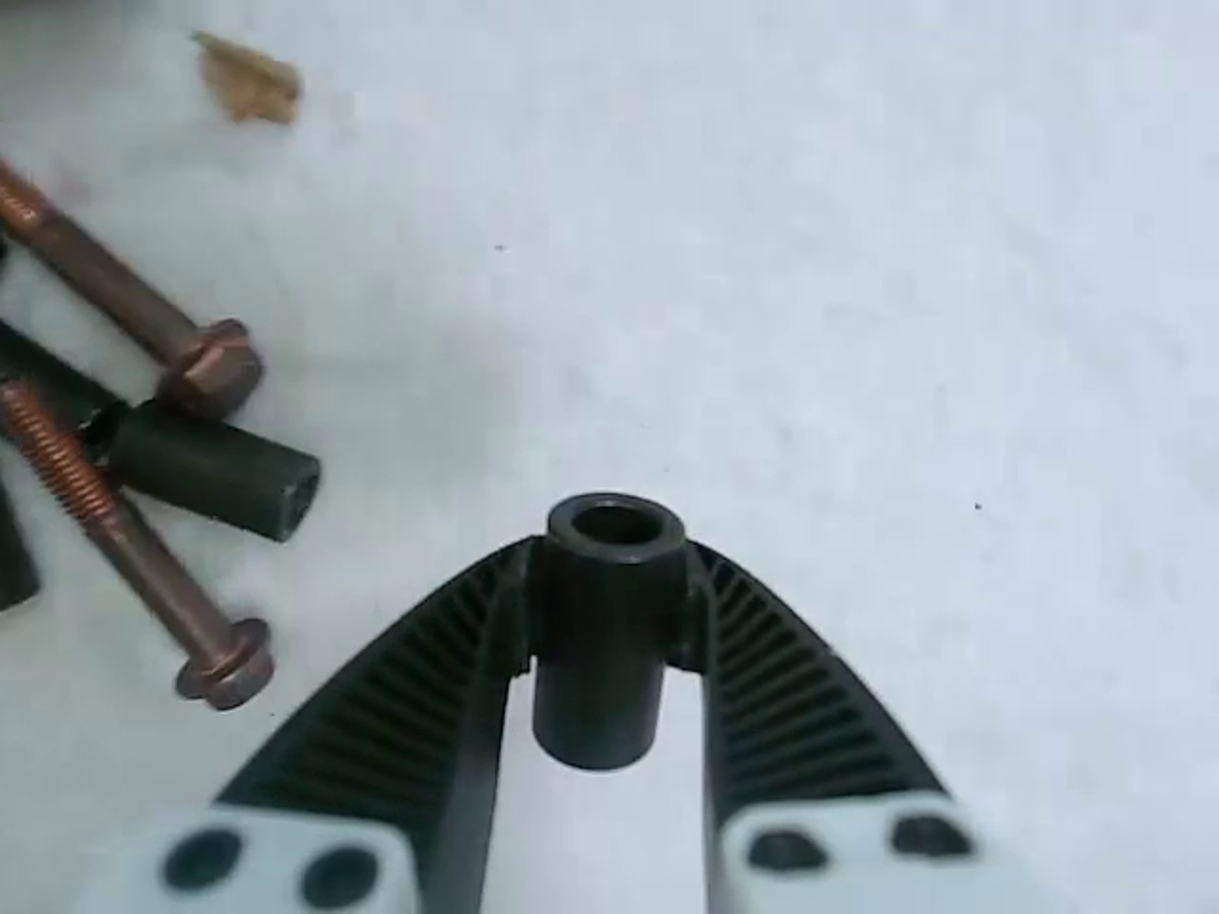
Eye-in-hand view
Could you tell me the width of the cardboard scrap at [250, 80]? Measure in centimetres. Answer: 1.9 centimetres wide.
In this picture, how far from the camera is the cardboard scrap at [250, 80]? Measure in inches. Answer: 6.4 inches, roughly.
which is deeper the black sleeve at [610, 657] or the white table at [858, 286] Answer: The white table, I'd say.
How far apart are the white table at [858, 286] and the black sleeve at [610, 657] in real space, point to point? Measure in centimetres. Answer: That's roughly 9.2 centimetres.
